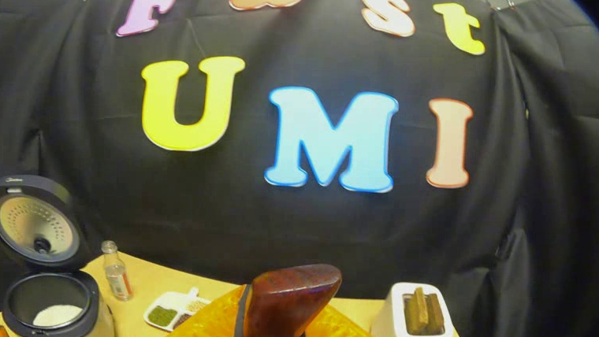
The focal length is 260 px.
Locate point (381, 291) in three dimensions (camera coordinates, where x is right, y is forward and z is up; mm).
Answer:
(301, 751, -475)

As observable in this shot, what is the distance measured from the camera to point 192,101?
70.2 centimetres

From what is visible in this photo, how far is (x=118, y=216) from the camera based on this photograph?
72.0 cm

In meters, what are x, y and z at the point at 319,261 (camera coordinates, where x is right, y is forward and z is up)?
(0.069, 0.740, -0.328)

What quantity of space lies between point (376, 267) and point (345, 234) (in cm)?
17.9

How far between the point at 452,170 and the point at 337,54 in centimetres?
55.1

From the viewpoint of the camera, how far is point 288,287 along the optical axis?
0.08m

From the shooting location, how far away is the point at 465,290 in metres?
0.71

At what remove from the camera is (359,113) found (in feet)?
2.34

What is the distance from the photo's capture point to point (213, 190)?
2.376ft

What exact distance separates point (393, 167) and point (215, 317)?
714 mm

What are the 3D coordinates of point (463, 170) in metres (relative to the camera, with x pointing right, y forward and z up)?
(0.562, 0.736, 0.002)

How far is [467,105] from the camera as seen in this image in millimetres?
727

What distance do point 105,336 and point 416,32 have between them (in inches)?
50.29

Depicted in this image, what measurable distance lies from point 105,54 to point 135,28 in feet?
0.55

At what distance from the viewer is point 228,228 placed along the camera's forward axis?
2.408 feet

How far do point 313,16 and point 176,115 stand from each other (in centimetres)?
57.5

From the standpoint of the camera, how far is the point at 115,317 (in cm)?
39.4
